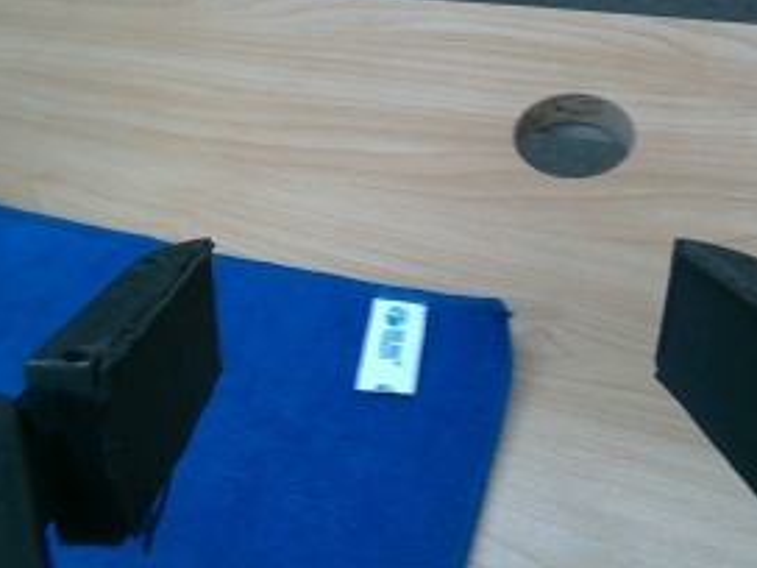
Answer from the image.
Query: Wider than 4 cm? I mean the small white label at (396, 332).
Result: No.
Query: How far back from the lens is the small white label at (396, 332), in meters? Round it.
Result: Its depth is about 0.22 m.
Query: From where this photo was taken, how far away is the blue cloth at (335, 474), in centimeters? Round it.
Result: 19 cm or so.
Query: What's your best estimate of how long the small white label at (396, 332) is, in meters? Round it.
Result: Best guess, 0.03 m.
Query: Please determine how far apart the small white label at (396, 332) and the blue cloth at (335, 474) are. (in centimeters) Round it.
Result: 5 cm
